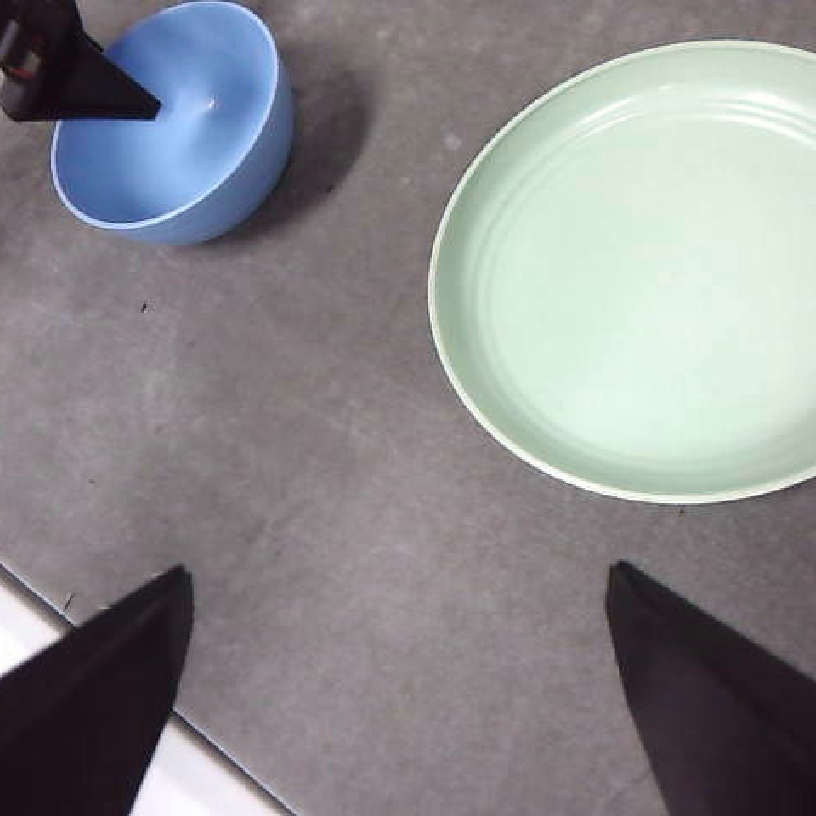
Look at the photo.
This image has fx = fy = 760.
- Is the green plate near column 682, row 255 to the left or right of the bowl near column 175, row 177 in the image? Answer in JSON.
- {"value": "right"}
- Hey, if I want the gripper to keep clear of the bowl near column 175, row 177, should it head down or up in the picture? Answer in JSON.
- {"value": "down"}
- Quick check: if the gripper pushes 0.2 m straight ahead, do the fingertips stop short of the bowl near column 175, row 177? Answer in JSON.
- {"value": true}
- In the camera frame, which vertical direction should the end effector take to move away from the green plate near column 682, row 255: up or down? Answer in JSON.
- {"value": "down"}
